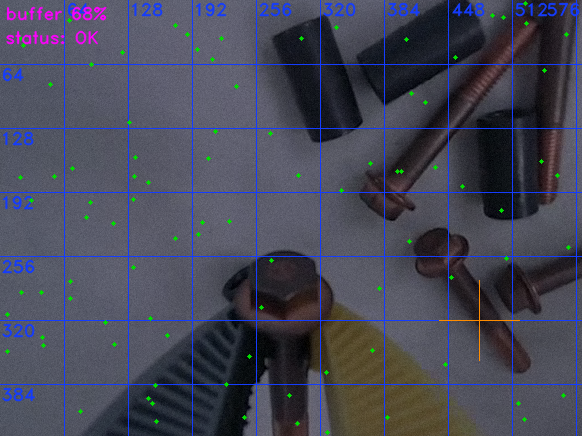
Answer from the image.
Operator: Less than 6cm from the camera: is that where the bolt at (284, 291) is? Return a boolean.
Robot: False
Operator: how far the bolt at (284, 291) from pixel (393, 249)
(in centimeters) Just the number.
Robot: 8.2
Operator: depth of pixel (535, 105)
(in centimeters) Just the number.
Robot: 16.2
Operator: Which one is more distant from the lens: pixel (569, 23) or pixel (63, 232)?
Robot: pixel (63, 232)
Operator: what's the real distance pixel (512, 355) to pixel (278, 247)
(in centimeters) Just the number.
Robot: 9.8
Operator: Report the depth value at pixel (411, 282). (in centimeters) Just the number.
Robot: 18.9
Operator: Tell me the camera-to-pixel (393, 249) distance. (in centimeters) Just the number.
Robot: 18.4
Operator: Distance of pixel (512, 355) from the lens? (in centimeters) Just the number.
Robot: 19.0
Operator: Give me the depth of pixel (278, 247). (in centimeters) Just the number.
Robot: 18.9
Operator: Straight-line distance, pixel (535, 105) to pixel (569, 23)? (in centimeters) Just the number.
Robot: 2.6
